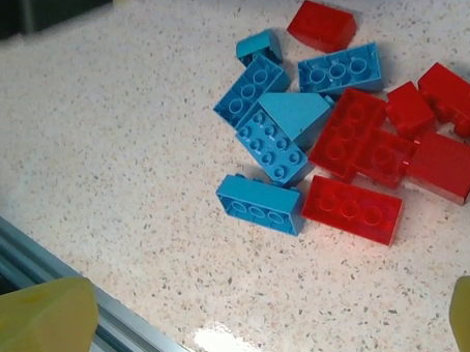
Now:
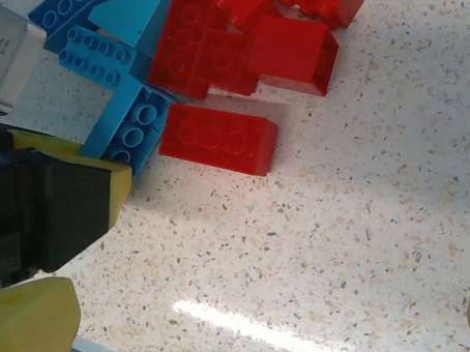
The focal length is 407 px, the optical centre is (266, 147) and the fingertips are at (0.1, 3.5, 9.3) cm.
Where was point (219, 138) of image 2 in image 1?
[357, 210]
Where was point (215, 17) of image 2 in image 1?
[379, 119]
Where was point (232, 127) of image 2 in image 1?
[370, 203]
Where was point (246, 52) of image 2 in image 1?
[406, 156]
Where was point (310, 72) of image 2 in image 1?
[464, 188]
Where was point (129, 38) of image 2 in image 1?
[291, 132]
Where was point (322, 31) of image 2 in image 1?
out of view
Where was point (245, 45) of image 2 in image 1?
[405, 149]
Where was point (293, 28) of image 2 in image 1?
[456, 148]
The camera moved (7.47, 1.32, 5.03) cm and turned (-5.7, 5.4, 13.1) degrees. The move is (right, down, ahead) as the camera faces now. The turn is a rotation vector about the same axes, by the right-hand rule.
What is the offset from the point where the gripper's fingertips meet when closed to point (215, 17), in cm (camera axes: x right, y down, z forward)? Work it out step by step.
Same point in image 1: (379, 119)
Lens distortion: small
Corrected for the turn = (379, 119) rotated by (5.7, -5.4, -13.1) degrees = (327, 59)
Shift in x = 327 - 215 = 112 px
Pixels from centre = 327 - 266 = 61 px
Depth = (focal length · move right - pixels from centre · move ahead) / shift = (407 · 7.47 - 61 · 5.03) / 112 = (3040.29 - 306.83) / 112 = 2733.46 / 112 = 24.4 cm
Right of the camera = (x - centre x) · depth / focal length = (215 - 266) · 24.4 / 407 = -3.1 cm
Down from the camera = (y - centre y) · depth / focal length = (17 - 147) · 24.4 / 407 = -7.8 cm
From the fingertips = (right, down, depth) - fingertips = (-3.1, -7.8, 24.4) - (0.1, 3.5, 9.3) = (-3.2, -11.3, 15.1) cm
Between the fingers? no
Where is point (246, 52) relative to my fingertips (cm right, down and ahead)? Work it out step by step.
Same point in image 1: (406, 156)
Lens distortion: small
Corrected for the turn = (406, 156) rotated by (5.7, -5.4, -13.1) degrees = (359, 89)
Shift in x = 359 - 246 = 113 px
Pixels from centre = 359 - 266 = 93 px
Depth = (focal length · move right - pixels from centre · move ahead) / shift = (407 · 7.47 - 93 · 5.03) / 113 = (3040.29 - 467.79) / 113 = 2572.5 / 113 = 22.8 cm
Right of the camera = (x - centre x) · depth / focal length = (246 - 266) · 22.8 / 407 = -1.1 cm
Down from the camera = (y - centre y) · depth / focal length = (52 - 147) · 22.8 / 407 = -5.3 cm
From the fingertips = (right, down, depth) - fingertips = (-1.1, -5.3, 22.8) - (0.1, 3.5, 9.3) = (-1.2, -8.8, 13.5) cm
Between the fingers? no
